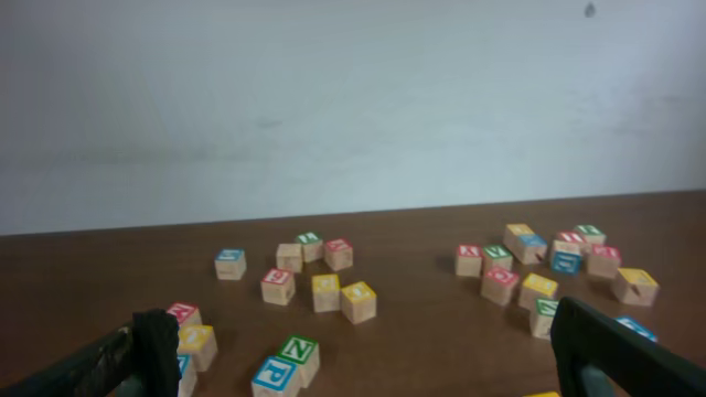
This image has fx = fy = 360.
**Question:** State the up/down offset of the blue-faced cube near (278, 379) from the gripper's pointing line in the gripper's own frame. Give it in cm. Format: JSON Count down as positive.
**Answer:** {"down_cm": 19.9}

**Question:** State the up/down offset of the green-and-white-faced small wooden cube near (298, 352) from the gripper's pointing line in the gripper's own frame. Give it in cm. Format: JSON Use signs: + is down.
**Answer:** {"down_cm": 20.0}

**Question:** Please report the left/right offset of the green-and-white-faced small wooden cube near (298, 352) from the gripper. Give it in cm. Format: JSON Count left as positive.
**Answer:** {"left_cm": 5.0}

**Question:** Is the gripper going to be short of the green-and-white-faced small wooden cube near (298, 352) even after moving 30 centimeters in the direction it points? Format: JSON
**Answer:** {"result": false}

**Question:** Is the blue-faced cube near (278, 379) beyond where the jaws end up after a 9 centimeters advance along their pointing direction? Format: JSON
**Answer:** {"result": true}

